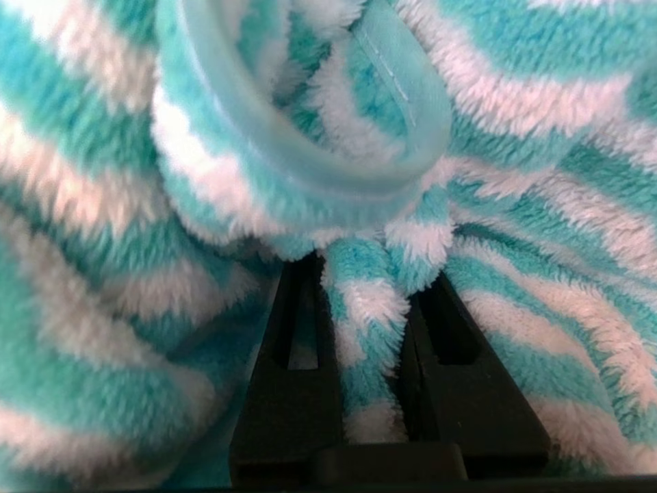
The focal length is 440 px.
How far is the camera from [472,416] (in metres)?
0.073

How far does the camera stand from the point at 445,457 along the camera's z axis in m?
0.064

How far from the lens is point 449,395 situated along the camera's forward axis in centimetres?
7.6

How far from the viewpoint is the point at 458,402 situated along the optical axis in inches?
2.95

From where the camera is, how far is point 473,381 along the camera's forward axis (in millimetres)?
78

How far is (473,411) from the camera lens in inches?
2.91
